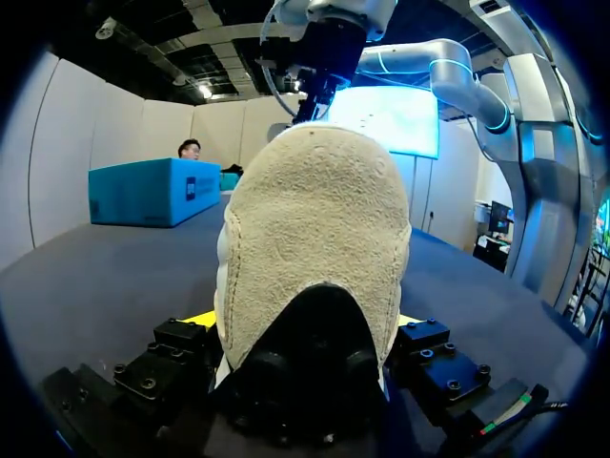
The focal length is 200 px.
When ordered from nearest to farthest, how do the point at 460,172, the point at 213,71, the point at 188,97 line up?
the point at 460,172, the point at 213,71, the point at 188,97

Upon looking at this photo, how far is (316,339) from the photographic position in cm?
5.3

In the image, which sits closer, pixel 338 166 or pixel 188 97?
pixel 338 166

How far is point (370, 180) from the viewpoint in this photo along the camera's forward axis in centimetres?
6.5

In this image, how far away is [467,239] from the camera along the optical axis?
2177mm

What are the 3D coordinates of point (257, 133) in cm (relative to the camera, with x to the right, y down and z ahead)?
(-55.5, -122.8, 220.9)

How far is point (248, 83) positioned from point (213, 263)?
5.539 m

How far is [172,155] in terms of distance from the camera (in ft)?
7.013

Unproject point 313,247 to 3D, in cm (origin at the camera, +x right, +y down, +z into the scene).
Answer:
(0.3, 0.4, 6.2)

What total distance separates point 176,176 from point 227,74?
17.265ft

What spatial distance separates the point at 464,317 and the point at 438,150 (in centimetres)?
163.6

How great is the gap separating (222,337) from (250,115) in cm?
268.0

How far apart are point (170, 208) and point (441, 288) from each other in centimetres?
47.5

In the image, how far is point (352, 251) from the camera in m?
0.063

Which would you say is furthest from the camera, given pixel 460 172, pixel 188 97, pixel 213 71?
pixel 188 97

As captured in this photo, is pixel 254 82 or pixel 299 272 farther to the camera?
pixel 254 82

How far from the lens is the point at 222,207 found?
1.988ft

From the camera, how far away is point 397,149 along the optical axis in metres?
1.446

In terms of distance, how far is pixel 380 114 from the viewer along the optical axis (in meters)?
1.458

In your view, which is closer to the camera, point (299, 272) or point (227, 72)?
point (299, 272)

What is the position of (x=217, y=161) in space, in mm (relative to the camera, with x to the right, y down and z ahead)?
(-1114, -936, 2349)

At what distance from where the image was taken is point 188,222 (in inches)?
15.68

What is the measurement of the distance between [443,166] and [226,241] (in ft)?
9.132
